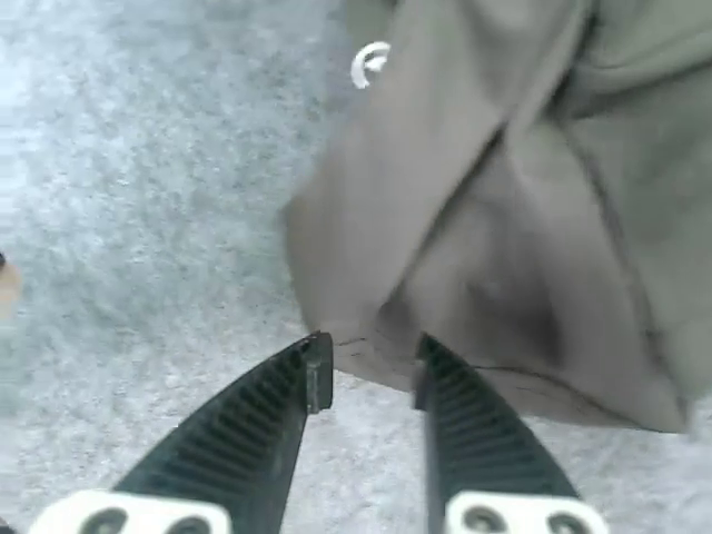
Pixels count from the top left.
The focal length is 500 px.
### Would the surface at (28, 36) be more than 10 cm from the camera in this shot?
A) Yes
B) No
A

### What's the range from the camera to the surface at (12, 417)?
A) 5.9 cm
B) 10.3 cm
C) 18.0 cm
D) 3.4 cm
C

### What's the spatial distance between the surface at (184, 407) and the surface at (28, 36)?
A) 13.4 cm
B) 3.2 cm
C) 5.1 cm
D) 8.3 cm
A

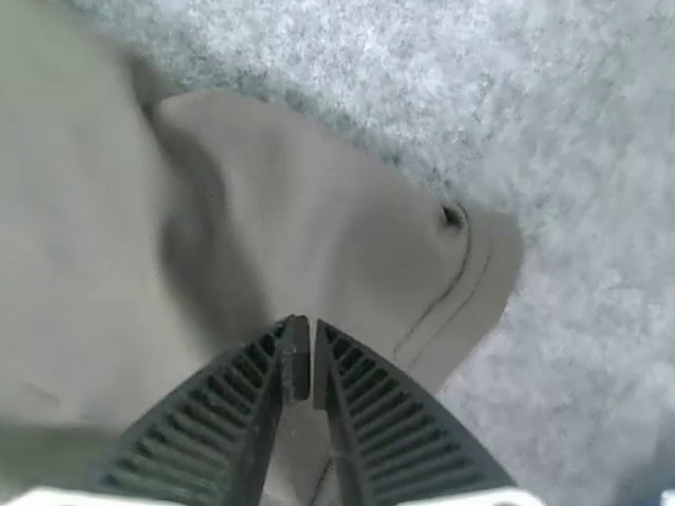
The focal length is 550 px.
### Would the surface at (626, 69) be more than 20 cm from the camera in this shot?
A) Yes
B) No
B

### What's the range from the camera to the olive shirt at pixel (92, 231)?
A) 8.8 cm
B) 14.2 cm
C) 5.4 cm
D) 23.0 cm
B

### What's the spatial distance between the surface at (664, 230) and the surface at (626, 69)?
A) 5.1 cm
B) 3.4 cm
A

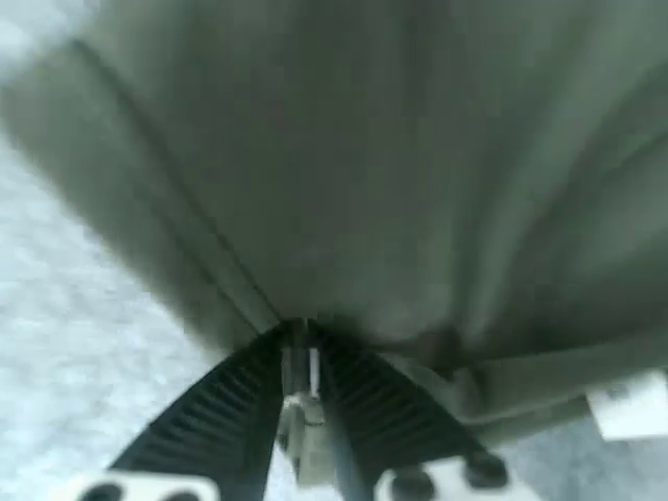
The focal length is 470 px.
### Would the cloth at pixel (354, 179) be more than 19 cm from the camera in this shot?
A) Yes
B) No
B

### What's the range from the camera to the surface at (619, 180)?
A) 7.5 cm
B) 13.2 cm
B

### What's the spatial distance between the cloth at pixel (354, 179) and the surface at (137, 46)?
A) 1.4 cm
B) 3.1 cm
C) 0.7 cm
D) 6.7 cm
D

